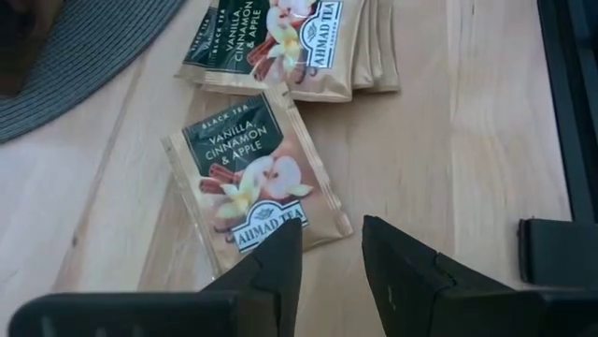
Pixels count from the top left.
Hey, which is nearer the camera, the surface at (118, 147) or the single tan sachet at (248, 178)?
the single tan sachet at (248, 178)
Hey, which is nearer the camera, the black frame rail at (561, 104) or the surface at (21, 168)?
the black frame rail at (561, 104)
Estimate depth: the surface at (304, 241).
13.7 cm
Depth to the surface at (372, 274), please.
9.4 cm
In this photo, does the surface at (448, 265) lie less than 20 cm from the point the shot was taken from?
yes
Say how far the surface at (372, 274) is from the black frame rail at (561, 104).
12.2 cm
